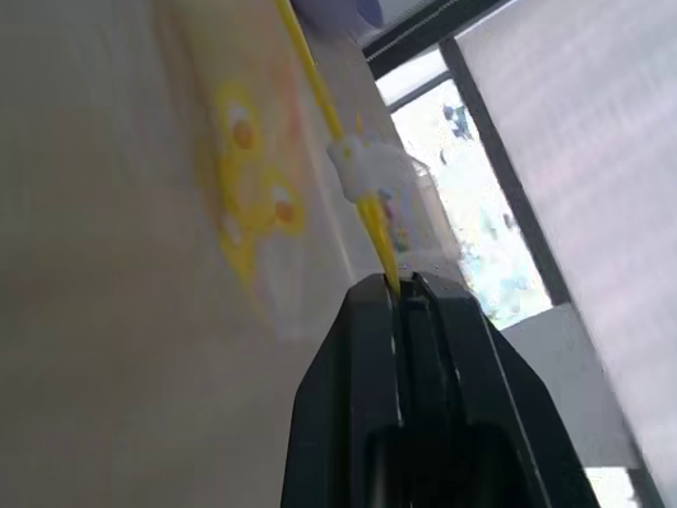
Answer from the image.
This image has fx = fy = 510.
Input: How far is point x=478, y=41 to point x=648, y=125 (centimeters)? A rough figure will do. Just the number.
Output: 29
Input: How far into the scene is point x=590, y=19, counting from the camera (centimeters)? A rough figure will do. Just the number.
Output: 73
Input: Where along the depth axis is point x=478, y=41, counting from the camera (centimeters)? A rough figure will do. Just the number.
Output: 81
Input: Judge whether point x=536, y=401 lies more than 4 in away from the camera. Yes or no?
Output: no
